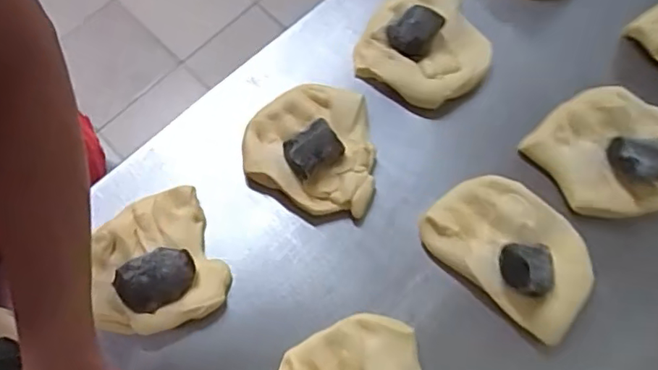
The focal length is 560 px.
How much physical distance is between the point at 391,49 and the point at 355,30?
0.174 feet

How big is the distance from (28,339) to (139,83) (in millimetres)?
1218

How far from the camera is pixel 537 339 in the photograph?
51.5cm

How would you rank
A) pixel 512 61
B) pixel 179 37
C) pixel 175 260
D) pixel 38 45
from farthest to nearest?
pixel 179 37, pixel 512 61, pixel 175 260, pixel 38 45

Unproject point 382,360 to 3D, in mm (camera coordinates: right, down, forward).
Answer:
(47, 155, 492)

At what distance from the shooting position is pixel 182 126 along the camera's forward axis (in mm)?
580

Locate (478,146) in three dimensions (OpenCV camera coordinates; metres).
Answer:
(0.158, -0.040, 0.605)

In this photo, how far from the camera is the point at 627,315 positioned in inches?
22.21

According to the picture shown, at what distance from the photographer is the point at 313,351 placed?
1.597ft

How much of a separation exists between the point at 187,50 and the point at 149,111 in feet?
0.706

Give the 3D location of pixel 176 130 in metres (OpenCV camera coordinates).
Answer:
(-0.160, -0.057, 0.579)

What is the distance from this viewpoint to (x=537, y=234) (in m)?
0.529

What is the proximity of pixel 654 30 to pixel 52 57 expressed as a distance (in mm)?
586

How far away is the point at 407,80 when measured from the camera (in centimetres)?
58.8

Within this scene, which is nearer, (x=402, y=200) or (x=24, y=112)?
(x=24, y=112)

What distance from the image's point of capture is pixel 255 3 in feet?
5.247

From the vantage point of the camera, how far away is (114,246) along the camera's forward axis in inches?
20.19

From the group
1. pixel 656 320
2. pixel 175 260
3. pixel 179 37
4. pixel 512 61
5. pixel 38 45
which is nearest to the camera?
pixel 38 45

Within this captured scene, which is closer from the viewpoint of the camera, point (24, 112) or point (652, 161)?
point (24, 112)

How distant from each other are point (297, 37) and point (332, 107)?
10.4cm

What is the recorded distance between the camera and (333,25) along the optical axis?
625mm

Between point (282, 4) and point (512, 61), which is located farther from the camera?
point (282, 4)

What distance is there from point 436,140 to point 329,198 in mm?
135
